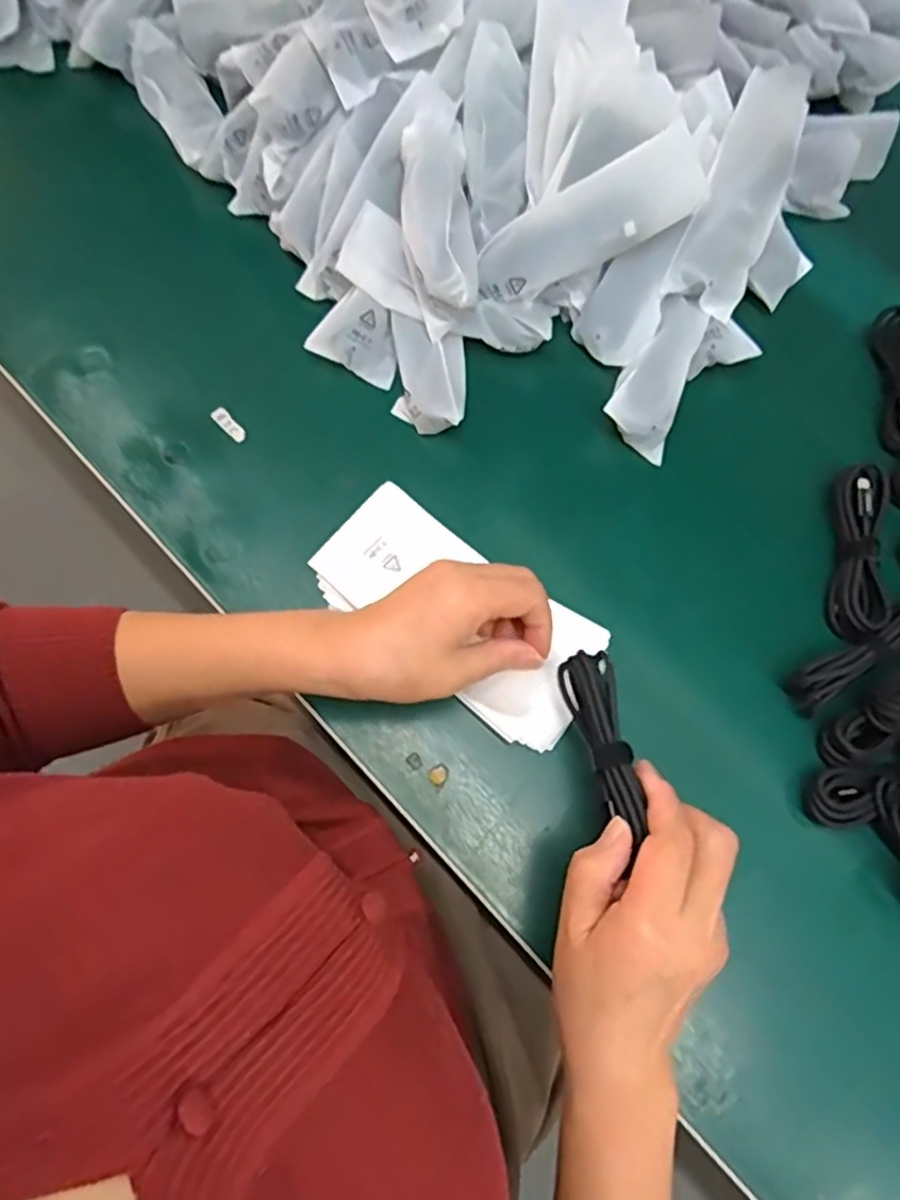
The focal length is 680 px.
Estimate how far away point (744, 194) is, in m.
0.433
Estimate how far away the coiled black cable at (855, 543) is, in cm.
42.6
